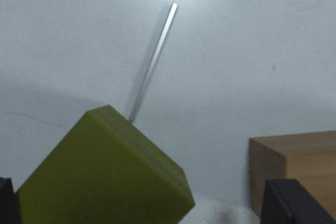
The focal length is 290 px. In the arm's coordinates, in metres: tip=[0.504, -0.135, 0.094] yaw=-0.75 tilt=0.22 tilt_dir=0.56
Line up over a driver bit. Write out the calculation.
Driver bit: pixel (154, 62)
Going straight down, the gripper lands at: (140, 200)
Gap right in the image: about 0.004 m
Gap up in the image: about 0.049 m
Image right, in the arm's axes = (cos(yaw), sin(yaw)) = (cos(-0.75), sin(-0.75)) = (0.732, -0.682)
Image up, in the arm's axes = (-sin(yaw), cos(yaw)) = (0.682, 0.732)
Move = gap right * image right + gap up * image up = 0.004 * (0.732, -0.682) + 0.049 * (0.682, 0.732) = (0.036, 0.033) m
Target = tip + move = (0.504, -0.135) + (0.036, 0.033) = (0.540, -0.102) m
Length of the move = sqrt(0.036^2 + 0.033^2) = 0.049 m
Lined up to begin with (within 0.02 m)? 0.049 >= 0.02, so no
